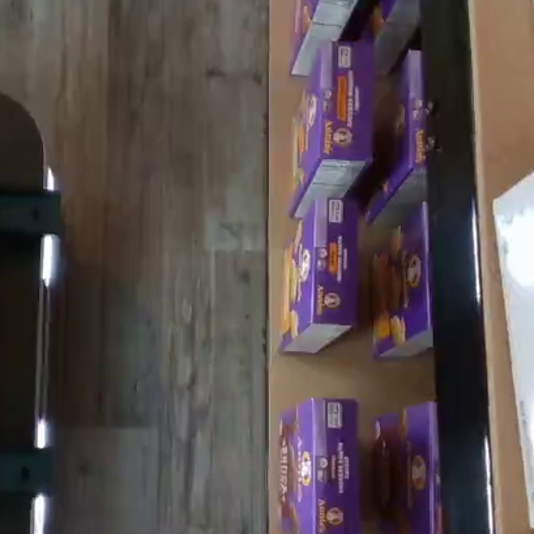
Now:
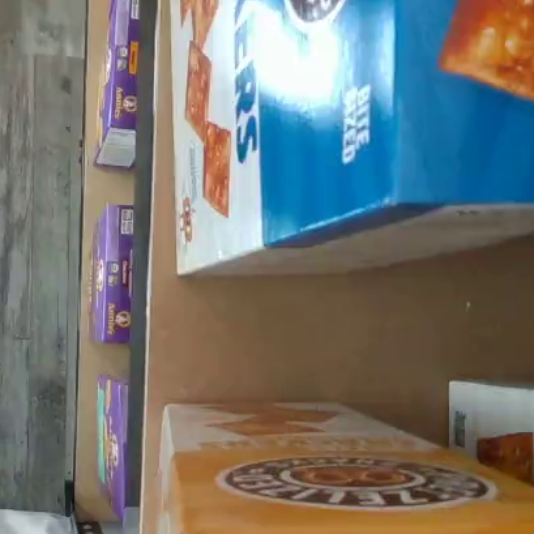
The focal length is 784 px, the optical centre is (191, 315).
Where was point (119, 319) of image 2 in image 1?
[330, 516]
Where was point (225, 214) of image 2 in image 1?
out of view
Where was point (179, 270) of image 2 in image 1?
[533, 525]
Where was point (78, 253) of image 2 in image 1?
[261, 438]
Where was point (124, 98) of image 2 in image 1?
[325, 295]
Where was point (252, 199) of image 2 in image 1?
out of view
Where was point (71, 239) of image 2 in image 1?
[253, 424]
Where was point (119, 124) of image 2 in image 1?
[321, 320]
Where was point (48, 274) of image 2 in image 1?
[232, 460]
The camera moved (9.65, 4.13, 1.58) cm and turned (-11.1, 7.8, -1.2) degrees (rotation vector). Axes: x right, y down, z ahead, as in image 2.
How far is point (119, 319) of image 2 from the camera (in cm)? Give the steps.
Same point in image 1: (330, 516)
Lens distortion: small
With the camera's turn undone = (330, 516) rotated by (11.1, -7.8, 1.2) degrees = (217, 360)
Shift in x = 217 - 119 = 98 px
Pixels from centre = 217 - 191 = 26 px
Depth = (focal length * move right - pixels from centre * move ahead) / shift = (784 * 9.65 - 26 * 1.58) / 98 = (7565.6 - 41.08) / 98 = 7524.52 / 98 = 76.8 cm
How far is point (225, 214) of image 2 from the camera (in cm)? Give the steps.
Same point in image 1: out of view, so can't triangulate
Depth by eye ≈ 24.4 cm
